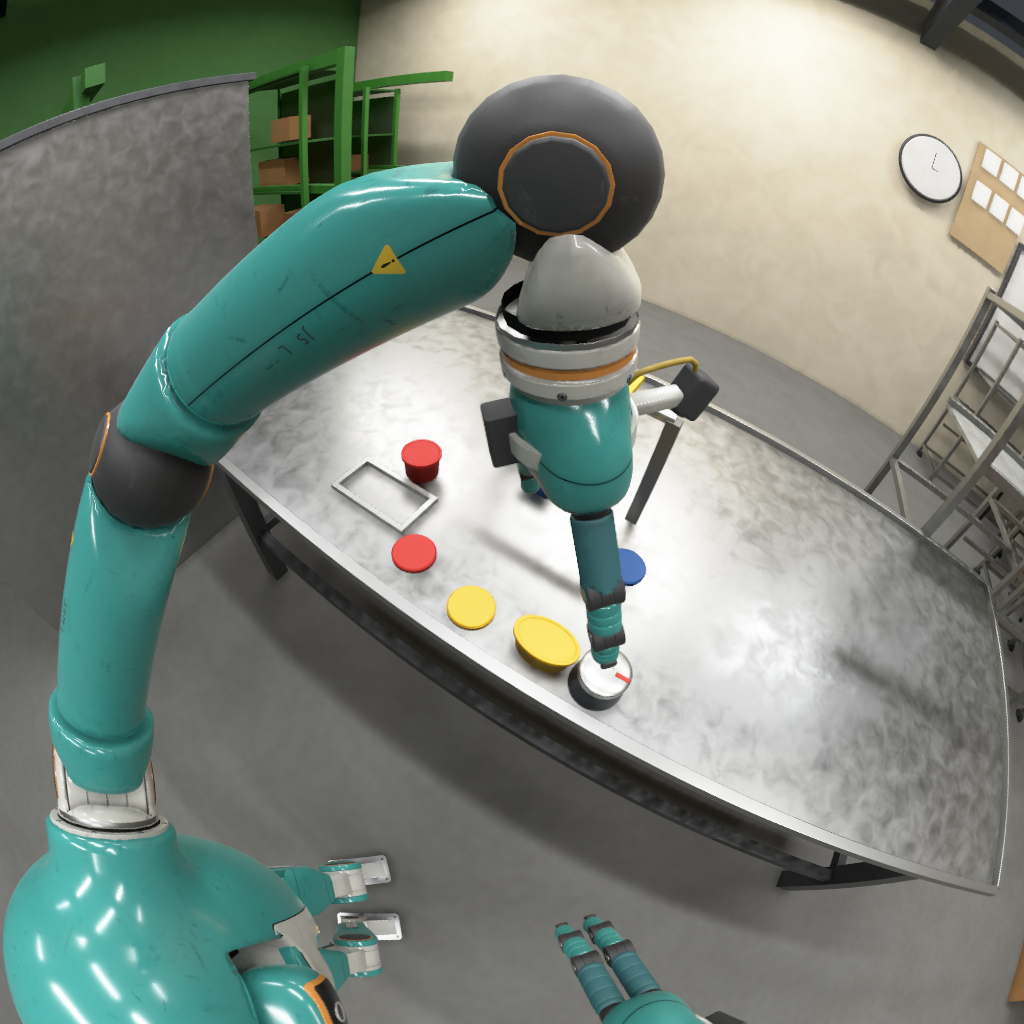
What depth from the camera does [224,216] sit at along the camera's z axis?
1.10 m

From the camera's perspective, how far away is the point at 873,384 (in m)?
3.45

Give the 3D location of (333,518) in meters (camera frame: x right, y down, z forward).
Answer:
(-0.378, 0.014, 0.889)

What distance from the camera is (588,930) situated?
0.718 ft

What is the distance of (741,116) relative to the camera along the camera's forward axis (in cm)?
258.7

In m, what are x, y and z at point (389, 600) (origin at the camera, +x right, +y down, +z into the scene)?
(-0.216, 0.156, 0.753)

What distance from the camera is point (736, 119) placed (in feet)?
8.65

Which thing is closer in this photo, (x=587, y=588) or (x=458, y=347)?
(x=587, y=588)

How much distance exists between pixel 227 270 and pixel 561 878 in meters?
2.42

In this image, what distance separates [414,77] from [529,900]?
6711mm

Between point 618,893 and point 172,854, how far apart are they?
141.8 cm

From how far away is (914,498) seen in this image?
2.76 meters

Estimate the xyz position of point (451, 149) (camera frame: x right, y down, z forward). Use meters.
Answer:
(-0.771, -4.618, 4.303)

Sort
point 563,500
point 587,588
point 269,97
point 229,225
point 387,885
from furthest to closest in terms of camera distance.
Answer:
point 269,97
point 229,225
point 387,885
point 587,588
point 563,500

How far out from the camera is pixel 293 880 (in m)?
0.55

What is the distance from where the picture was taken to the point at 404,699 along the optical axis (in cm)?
146.1

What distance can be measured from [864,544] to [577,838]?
130.0cm

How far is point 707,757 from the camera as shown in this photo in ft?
2.08

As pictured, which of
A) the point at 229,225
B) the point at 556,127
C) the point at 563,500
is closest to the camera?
the point at 556,127

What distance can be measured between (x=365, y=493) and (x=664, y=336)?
3748mm

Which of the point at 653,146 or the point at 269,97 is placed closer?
the point at 653,146

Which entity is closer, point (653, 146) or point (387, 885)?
point (653, 146)

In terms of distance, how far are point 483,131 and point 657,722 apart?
78.9 cm
